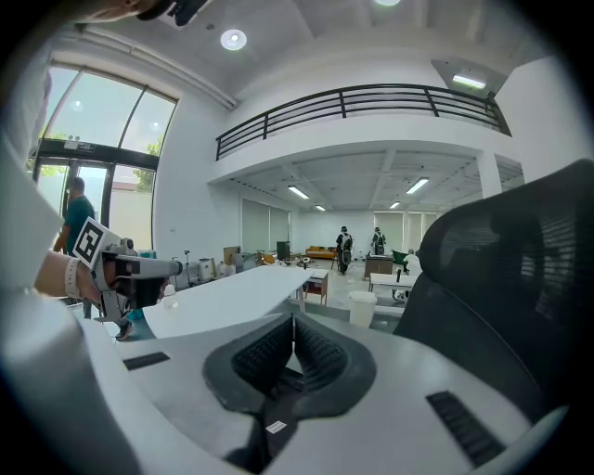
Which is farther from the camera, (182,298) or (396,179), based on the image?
(396,179)

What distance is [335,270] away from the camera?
4787mm

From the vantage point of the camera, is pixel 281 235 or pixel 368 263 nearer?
pixel 368 263

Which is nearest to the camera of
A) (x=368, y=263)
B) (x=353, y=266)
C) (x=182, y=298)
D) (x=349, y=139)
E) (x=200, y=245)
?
(x=182, y=298)

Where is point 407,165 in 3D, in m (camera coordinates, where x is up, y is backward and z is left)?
(1.605, -2.223, -2.275)

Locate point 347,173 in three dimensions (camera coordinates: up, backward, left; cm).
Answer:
(159.5, -291.9, -115.2)

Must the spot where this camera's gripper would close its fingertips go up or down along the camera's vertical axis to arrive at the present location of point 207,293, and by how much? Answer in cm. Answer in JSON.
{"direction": "down", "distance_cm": 25.0}

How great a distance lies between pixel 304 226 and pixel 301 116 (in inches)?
191.99

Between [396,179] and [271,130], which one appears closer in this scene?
[271,130]

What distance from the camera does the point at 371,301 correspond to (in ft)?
4.283

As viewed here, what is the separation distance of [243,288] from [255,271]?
0.414m

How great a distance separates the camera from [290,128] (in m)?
2.133

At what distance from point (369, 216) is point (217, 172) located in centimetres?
550.9

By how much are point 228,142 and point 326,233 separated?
502.0cm

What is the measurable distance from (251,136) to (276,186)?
5.672 feet

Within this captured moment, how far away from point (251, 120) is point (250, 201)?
7.880 ft

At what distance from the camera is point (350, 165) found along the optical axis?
262.3 cm

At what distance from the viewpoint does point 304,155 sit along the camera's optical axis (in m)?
1.997

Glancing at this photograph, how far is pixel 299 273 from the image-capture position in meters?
1.232

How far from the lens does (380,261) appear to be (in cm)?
347.9

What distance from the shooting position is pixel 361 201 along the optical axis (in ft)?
16.538

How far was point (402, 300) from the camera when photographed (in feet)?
5.554

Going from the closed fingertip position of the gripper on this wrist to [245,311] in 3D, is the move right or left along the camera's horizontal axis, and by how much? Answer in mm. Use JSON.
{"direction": "left", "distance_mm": 228}

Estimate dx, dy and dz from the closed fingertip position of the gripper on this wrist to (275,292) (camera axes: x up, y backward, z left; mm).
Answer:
(-241, -696, 125)

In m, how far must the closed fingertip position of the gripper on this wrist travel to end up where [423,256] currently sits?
0.299

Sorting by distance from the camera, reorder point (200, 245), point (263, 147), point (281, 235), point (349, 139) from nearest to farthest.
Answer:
1. point (349, 139)
2. point (263, 147)
3. point (200, 245)
4. point (281, 235)

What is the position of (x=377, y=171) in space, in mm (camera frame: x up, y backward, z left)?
(1592, -2639, -1757)
